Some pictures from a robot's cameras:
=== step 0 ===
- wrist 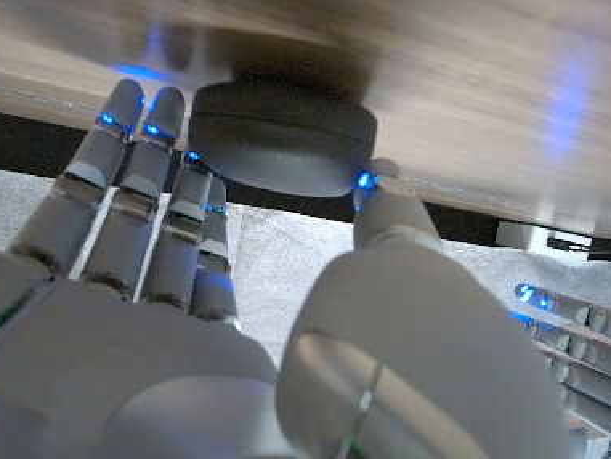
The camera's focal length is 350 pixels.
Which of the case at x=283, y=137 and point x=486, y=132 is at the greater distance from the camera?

point x=486, y=132

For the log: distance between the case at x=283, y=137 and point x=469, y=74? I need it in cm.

roughly 5.3 centimetres

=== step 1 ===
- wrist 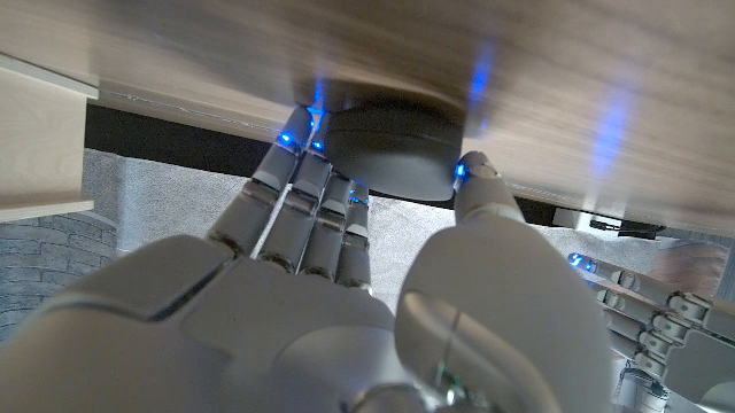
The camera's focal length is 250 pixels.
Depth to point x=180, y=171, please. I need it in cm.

roughly 47.5 centimetres

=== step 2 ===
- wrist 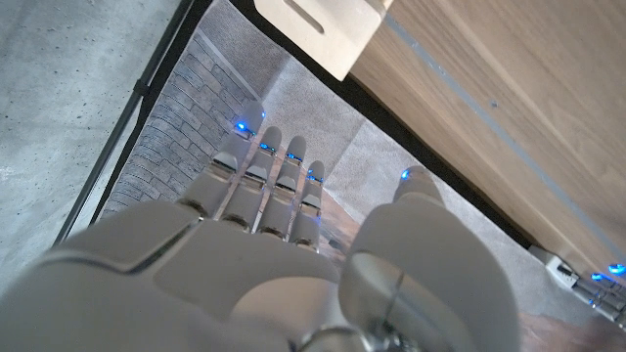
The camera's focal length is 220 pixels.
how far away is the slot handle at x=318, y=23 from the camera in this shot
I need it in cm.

roughly 23.9 centimetres

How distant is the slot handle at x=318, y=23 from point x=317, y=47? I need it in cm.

roughly 4.0 centimetres

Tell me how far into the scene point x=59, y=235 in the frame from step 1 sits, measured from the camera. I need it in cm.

roughly 45.4 centimetres

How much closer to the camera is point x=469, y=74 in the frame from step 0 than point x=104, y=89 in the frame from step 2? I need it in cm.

43.7 centimetres

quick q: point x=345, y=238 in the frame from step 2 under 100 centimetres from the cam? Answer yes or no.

yes

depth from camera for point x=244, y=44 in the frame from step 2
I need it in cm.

roughly 49.7 centimetres

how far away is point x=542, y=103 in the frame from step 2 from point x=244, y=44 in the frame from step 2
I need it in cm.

roughly 53.6 centimetres

